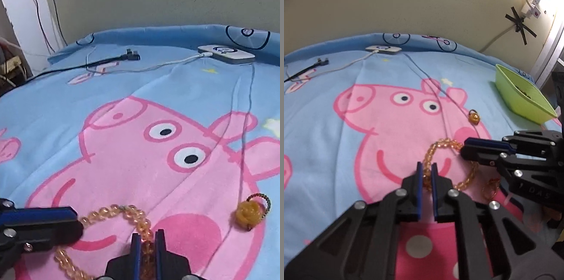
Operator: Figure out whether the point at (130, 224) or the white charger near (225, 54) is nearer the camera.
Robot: the point at (130, 224)
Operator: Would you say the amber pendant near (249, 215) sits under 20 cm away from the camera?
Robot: yep
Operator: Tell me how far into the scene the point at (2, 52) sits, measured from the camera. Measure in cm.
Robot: ~61.1 cm
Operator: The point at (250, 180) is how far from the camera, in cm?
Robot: ~13.9 cm
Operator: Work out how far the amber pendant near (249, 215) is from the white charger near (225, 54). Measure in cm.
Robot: ~28.8 cm
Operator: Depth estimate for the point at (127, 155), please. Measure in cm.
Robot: ~18.9 cm
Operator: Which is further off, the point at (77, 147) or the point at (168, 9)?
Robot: the point at (168, 9)
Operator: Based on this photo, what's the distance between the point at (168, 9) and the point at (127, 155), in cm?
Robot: ~37.1 cm
